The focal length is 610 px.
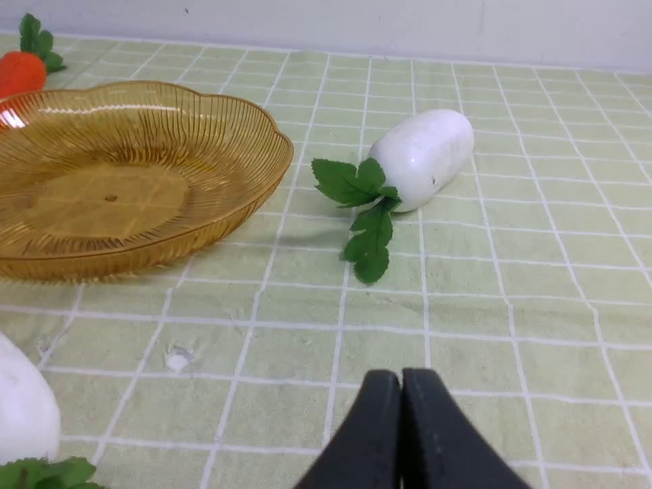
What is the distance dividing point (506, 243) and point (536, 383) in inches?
5.02

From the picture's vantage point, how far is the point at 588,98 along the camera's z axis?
63.5 cm

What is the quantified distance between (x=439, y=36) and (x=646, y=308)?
46.2cm

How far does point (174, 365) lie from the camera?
0.32 m

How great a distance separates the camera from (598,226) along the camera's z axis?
426 mm

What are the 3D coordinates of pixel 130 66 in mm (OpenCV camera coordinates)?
(-205, -188, 679)

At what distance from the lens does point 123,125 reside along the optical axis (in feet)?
1.66

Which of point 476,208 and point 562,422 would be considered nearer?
point 562,422

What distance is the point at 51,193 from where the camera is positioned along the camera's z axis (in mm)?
451

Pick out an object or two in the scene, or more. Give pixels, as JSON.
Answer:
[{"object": "amber plate", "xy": [259, 177]}]

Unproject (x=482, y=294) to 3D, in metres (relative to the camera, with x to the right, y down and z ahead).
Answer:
(0.093, 0.030, 0.361)

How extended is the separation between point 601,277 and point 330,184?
7.10 inches

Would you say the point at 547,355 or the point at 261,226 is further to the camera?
the point at 261,226

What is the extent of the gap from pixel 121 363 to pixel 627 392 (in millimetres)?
253

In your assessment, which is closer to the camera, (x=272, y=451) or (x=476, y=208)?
(x=272, y=451)

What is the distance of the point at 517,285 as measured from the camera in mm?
369

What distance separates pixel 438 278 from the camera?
0.37 meters

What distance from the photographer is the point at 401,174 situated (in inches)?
15.87
